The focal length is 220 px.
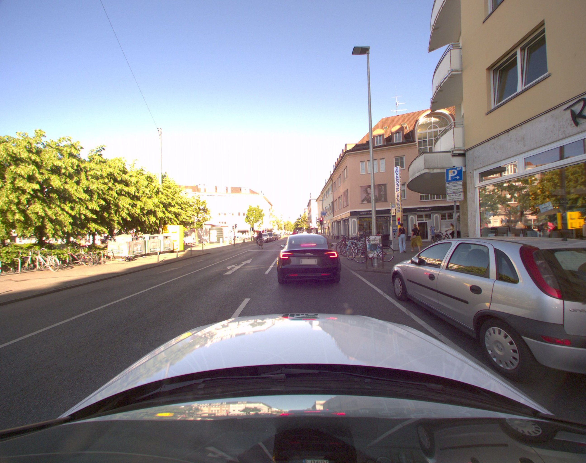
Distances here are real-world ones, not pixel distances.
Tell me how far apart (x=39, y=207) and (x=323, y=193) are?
156ft

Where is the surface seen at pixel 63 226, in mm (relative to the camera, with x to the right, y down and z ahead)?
(-11811, -189, 11072)

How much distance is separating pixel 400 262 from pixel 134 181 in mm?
18253

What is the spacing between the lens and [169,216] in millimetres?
19076

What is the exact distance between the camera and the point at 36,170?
9956mm

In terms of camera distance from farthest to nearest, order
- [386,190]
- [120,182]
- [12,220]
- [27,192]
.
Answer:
1. [386,190]
2. [120,182]
3. [27,192]
4. [12,220]

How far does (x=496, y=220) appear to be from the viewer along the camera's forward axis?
7.93 m

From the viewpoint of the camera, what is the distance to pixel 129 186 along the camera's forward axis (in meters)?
15.2

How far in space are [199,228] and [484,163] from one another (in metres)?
41.5

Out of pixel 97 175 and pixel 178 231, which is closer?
pixel 97 175

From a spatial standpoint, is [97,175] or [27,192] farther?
[97,175]

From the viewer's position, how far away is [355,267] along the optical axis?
8.91m

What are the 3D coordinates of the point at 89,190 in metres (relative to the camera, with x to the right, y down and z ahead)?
(-12.05, -2.30, 12.73)

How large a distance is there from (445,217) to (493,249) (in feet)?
98.7

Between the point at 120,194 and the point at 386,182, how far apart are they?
25254 millimetres

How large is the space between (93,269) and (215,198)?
72470 mm

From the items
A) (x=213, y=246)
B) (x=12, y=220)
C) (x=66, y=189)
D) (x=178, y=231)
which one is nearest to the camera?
(x=12, y=220)

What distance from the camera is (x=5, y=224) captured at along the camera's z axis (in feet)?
31.0

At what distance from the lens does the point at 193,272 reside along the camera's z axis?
8844 millimetres

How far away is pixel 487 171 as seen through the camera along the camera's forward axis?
8.24m

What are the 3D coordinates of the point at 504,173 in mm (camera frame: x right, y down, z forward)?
(7765, -2110, 8232)

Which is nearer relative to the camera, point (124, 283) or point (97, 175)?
point (124, 283)

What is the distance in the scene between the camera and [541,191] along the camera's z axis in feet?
35.9
